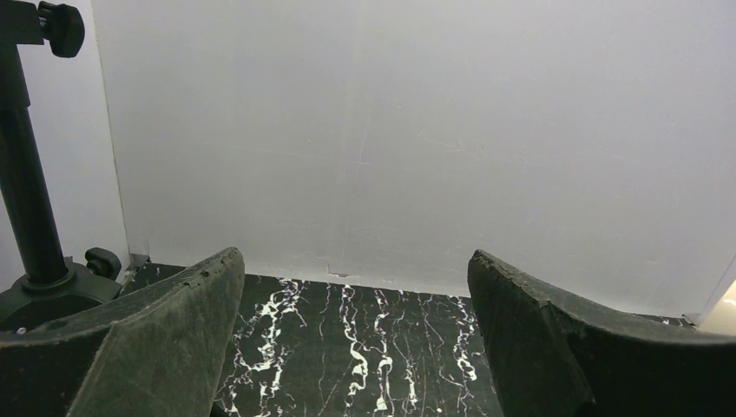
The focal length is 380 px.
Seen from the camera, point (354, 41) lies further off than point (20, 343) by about 51.8 centimetres.
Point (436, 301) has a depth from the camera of 71.6 centimetres.
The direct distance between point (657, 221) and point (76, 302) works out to 89.6 centimetres.
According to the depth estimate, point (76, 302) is 22.4 centimetres from the camera.
